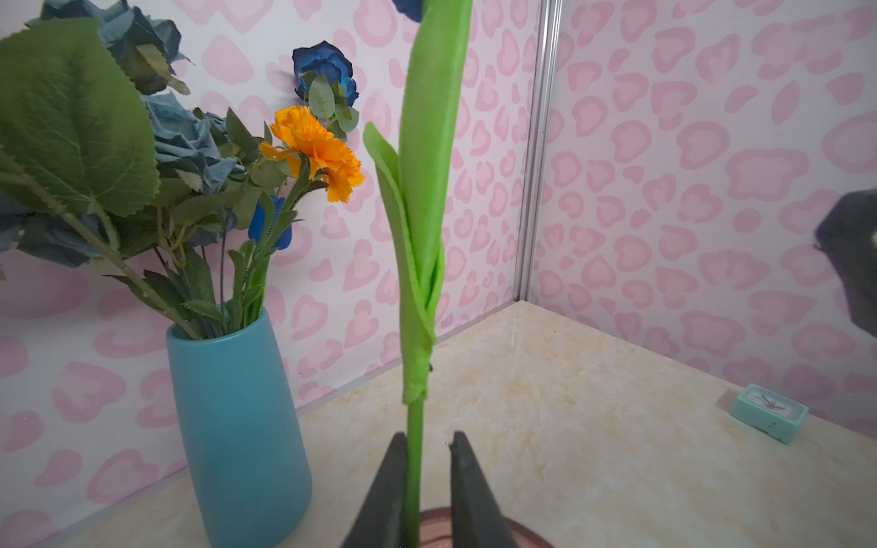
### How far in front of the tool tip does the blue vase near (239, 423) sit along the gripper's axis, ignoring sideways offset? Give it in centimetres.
11.3 cm

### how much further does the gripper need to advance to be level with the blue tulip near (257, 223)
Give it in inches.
7.2 in

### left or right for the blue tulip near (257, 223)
Left

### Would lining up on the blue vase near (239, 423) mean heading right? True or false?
False

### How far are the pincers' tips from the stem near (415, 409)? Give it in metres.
0.017 m

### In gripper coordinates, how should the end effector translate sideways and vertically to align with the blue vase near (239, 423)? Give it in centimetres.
Left: 15.1 cm; down: 12.7 cm

